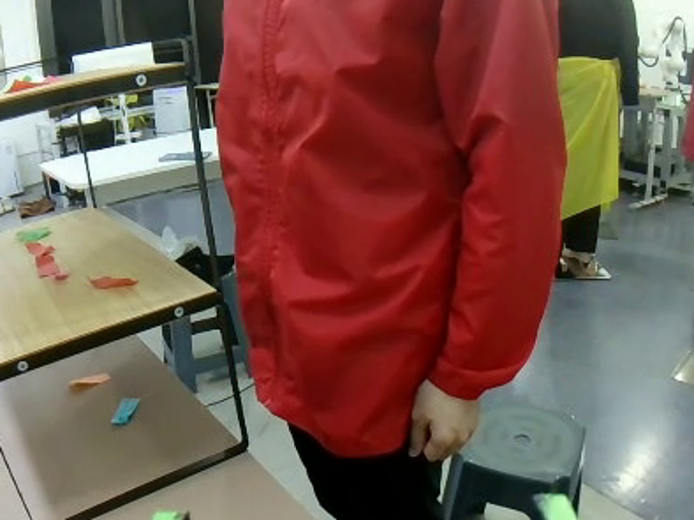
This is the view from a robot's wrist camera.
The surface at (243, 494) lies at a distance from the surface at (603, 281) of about 277 centimeters.
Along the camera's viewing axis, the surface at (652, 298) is 273 centimeters out.
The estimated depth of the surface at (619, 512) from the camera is 151 centimeters.
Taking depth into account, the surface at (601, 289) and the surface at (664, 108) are 201 centimeters apart.
